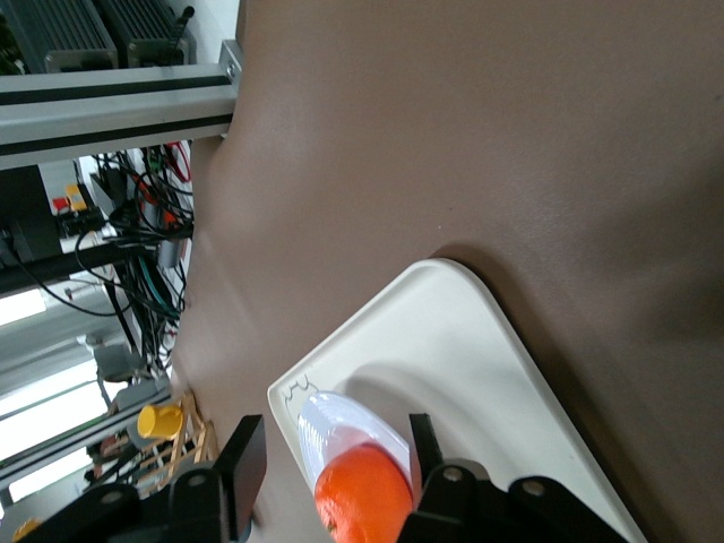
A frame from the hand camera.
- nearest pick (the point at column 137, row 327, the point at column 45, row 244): The point at column 45, row 244
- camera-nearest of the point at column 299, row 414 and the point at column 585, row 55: The point at column 585, row 55
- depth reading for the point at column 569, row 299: 0.182 m
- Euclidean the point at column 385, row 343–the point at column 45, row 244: 0.753 m
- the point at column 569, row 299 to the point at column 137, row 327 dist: 1.109 m
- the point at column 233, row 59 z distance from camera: 0.322 m
